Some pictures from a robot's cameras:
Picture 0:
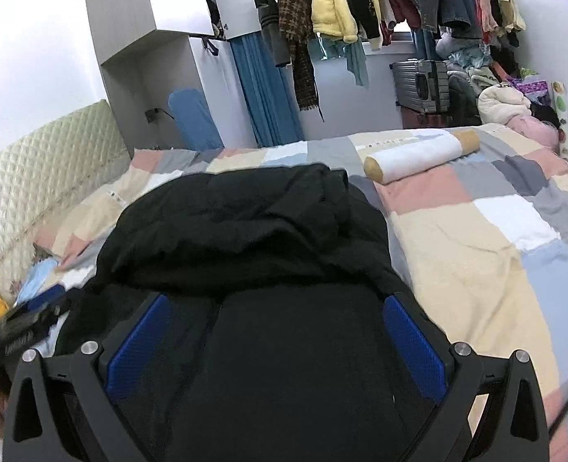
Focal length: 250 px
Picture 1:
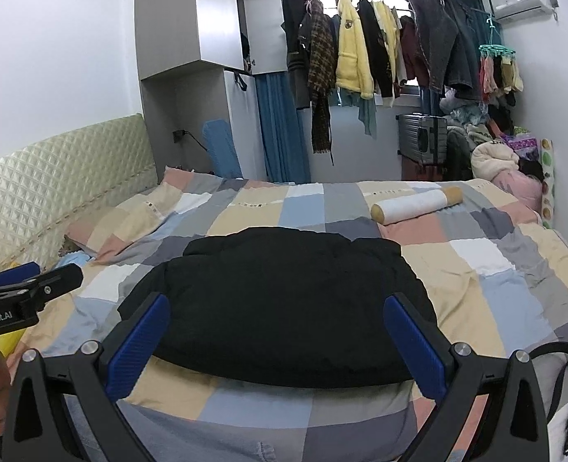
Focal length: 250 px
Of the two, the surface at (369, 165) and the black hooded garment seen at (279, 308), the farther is the surface at (369, 165).
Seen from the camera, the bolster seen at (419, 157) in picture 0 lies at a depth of 54.7cm.
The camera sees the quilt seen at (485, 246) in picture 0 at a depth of 33.1cm.
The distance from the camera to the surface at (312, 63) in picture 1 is 120.6cm.
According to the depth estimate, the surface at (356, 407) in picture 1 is 30.0cm from the camera.
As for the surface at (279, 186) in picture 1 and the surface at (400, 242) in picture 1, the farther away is the surface at (279, 186) in picture 1.
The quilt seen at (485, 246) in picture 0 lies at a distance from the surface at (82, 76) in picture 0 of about 186.4cm.
